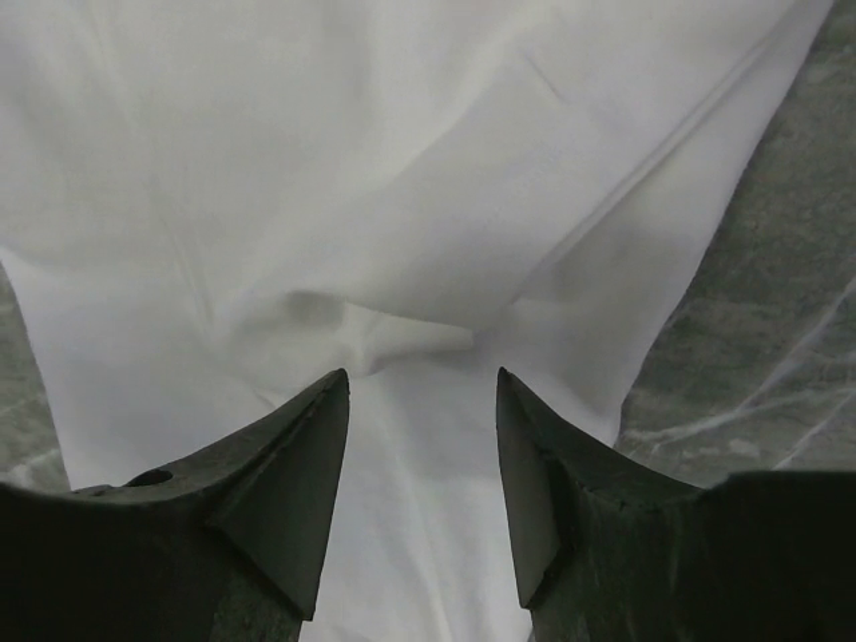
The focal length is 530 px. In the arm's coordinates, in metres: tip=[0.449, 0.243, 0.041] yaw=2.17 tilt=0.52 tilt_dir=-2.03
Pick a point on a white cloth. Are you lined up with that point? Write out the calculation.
White cloth: pixel (260, 194)
Where the gripper would land: (440, 351)
Offset right in the picture ~ -0.059 m
Offset up in the picture ~ 0.046 m
Picture right, in the arm's axes = (cos(yaw), sin(yaw)) = (cos(2.17), sin(2.17)) = (-0.564, 0.826)
Picture up, in the arm's axes = (-sin(yaw), cos(yaw)) = (-0.826, -0.564)
Move = offset right * picture right + offset up * picture up = -0.059 * (-0.564, 0.826) + 0.046 * (-0.826, -0.564) = (-0.005, -0.075) m
Goal = tip + move = (0.449, 0.243) + (-0.005, -0.075) = (0.444, 0.168) m
Length of the move = sqrt((-0.005)**2 + (-0.075)**2) = 0.075 m
Lined up (within 0.02 m)? 0.075 >= 0.02, so no
